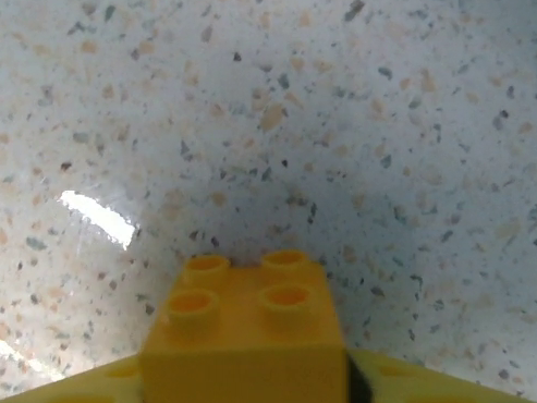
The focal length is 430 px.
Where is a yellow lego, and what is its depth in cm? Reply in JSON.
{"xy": [254, 385], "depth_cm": 6.5}
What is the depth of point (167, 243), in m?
0.093
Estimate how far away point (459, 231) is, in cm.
8.8
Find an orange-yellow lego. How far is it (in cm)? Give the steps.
Location: (242, 359)
Edges: (141, 364), (345, 358)
Span in pixels = √((345 - 141)² + (364 - 358)²) = 204 px
Actual span ≈ 3.1 cm
Depth = focal length × actual span / span in pixels = 430 × 3.1 / 204 = 6.5 cm
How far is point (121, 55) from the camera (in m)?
0.083
